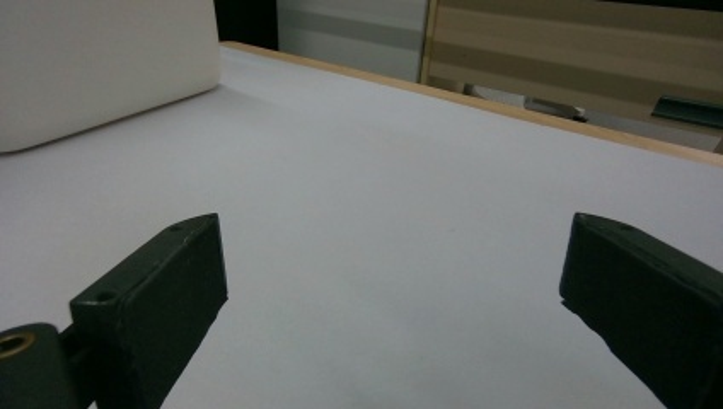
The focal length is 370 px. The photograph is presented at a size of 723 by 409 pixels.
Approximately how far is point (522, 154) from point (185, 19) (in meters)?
0.353

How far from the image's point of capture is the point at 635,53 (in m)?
1.126

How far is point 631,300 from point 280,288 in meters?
0.158

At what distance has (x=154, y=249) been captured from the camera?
7.3cm

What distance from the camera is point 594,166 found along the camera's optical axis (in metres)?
0.319

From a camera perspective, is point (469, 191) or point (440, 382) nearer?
point (440, 382)

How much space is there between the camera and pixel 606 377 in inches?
6.33

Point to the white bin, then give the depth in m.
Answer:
[94,58], 0.315 m

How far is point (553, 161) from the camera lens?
0.324m

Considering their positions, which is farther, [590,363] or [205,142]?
[205,142]

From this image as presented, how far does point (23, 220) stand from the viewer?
233 millimetres

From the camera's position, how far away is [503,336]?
177 mm

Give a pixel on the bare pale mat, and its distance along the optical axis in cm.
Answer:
[384, 161], 31.4 cm

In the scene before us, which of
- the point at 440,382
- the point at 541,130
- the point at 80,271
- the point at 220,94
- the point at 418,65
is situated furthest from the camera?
the point at 418,65

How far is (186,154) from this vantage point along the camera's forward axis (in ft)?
1.020

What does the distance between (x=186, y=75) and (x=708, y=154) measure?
559 millimetres

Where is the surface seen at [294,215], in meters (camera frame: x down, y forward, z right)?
(0.008, 0.248, -0.045)

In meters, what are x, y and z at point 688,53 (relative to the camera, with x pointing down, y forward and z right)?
(-0.434, 1.062, 0.943)
